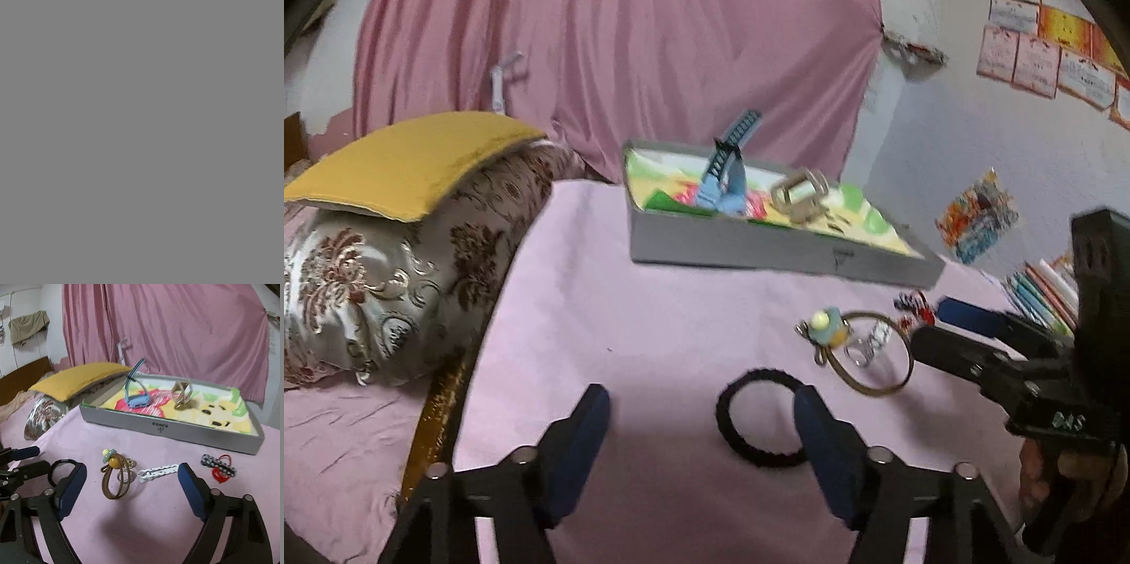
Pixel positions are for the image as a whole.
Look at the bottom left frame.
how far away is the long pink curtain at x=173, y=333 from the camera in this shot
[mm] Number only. 1009
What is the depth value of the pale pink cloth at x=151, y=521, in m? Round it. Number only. 0.11
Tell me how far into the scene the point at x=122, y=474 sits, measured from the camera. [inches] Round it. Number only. 6
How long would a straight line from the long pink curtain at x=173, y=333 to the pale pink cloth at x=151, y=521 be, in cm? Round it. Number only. 134
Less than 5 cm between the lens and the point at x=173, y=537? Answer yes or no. No
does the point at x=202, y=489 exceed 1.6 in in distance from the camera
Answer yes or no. Yes
